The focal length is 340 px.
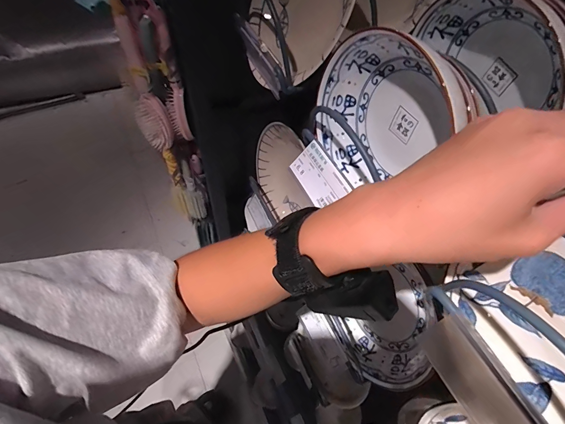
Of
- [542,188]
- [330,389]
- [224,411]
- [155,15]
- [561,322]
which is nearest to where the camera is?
[542,188]

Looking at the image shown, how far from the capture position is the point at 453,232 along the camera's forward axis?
6.78 inches

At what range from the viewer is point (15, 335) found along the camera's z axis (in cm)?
19.9

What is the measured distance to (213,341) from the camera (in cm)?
135.1

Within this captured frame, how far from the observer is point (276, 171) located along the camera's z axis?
25.50 inches

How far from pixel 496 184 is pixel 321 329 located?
0.371 m

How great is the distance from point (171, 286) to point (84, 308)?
2.55 inches

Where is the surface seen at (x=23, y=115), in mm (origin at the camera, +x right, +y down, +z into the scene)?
(-1729, -647, 2265)

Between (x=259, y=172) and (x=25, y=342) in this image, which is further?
(x=259, y=172)

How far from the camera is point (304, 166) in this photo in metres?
0.340

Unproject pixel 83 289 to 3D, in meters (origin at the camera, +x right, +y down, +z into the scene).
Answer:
(-0.145, 0.057, 0.248)

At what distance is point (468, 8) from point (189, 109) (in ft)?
1.673

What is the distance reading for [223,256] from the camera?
0.947 ft

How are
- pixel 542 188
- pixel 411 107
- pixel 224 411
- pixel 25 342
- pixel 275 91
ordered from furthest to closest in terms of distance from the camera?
pixel 224 411
pixel 275 91
pixel 411 107
pixel 25 342
pixel 542 188

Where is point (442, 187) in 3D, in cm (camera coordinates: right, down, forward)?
(8.0, -1.3, 17.1)

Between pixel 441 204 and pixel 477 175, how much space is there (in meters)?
0.021

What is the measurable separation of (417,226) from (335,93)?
20.4 cm

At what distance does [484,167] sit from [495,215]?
24 mm

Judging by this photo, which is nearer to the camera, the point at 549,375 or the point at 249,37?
the point at 549,375

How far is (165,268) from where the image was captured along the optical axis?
0.961 ft

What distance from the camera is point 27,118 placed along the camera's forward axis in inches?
89.61

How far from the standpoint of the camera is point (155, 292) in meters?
0.282

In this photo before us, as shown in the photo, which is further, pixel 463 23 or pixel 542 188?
pixel 463 23
